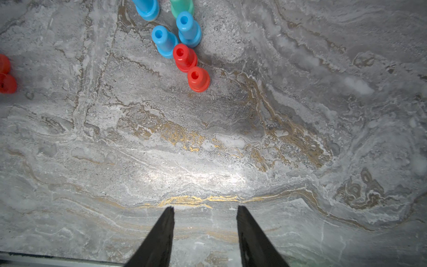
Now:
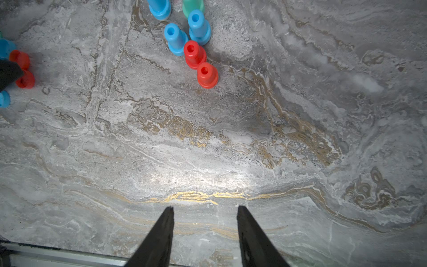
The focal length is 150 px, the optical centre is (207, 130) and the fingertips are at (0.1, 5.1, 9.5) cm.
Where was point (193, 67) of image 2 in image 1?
[183, 70]
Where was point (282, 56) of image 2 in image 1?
[274, 58]
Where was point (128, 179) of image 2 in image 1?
[120, 185]
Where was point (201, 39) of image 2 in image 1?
[191, 41]
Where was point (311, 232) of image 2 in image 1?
[303, 232]
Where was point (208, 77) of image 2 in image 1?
[199, 82]
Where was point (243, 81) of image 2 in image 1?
[235, 84]
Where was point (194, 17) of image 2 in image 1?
[182, 19]
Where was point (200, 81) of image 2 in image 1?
[191, 85]
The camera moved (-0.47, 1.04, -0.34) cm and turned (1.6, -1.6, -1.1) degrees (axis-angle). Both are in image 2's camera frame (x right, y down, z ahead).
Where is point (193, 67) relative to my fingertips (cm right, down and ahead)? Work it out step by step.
In image 1: (183, 70)
Lens distortion: small
Corrected for the turn = (183, 70) rotated by (-1.6, 1.6, 1.1) degrees = (189, 75)
Disparity in y = 75 - 67 = 8 px, too small to triangulate
Depth by eye: about 18.4 cm
Right of the camera: about -1.7 cm
Down from the camera: about -7.2 cm
From the fingertips = (right, down, depth) - fingertips = (-1.7, -7.2, 18.4) - (0.1, 5.1, 9.5) = (-1.8, -12.3, 8.9) cm
Between the fingers? no
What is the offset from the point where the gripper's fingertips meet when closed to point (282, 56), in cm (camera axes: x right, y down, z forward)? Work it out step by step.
In image 1: (274, 58)
Lens distortion: small
Corrected for the turn = (274, 58) rotated by (-1.6, 1.6, 1.1) degrees = (280, 64)
Disparity in y = 64 - 56 = 8 px, too small to triangulate
Depth by eye: about 18.0 cm
Right of the camera: about 9.1 cm
Down from the camera: about -8.3 cm
From the fingertips = (right, down, depth) - fingertips = (9.1, -8.3, 18.0) - (0.1, 5.1, 9.5) = (9.0, -13.4, 8.5) cm
Between the fingers? no
